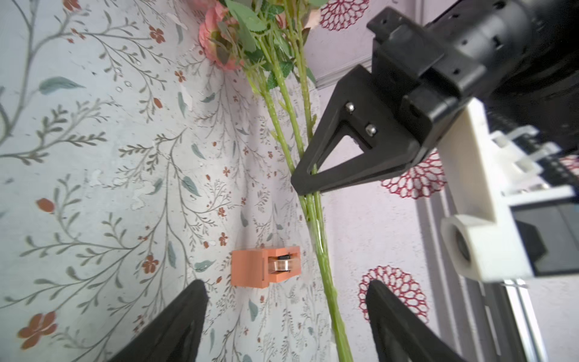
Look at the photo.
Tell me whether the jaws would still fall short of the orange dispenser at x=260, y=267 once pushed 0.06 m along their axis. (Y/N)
Y.

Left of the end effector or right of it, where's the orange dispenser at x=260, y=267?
left

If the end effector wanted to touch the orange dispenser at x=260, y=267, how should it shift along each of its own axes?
Left: 0.038 m, down: 0.131 m, forward: 0.127 m.

